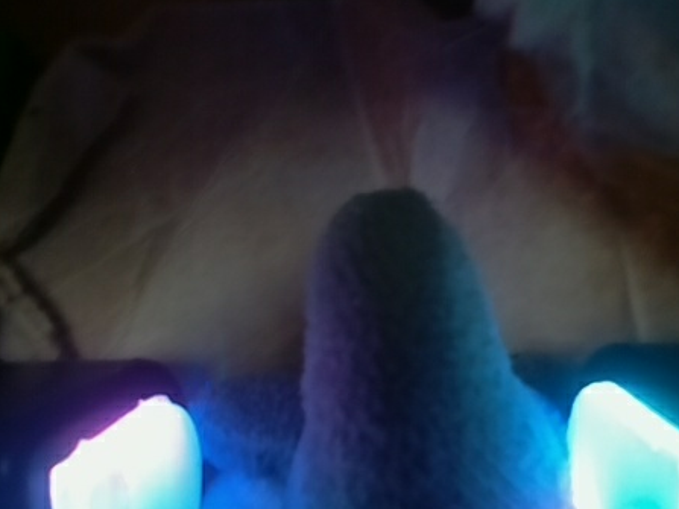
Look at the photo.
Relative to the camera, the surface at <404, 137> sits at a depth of 78mm.
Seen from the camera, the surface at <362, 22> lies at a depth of 75mm.
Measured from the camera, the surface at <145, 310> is 69mm away.
